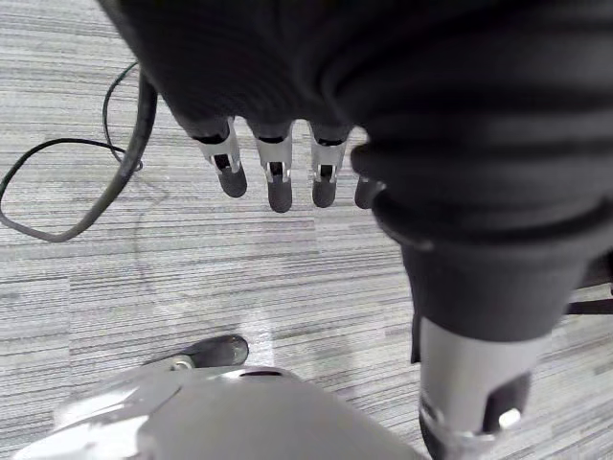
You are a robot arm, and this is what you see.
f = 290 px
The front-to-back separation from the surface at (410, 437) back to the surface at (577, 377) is 7.4 inches.
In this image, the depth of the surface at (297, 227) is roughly 24.9 inches.
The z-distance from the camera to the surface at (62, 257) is 19.5 inches.
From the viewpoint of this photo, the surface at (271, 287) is 23.2 inches away.
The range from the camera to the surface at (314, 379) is 22.9 inches.
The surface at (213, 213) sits 22.9 inches from the camera.
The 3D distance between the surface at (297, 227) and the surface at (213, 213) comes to 6.9 inches.
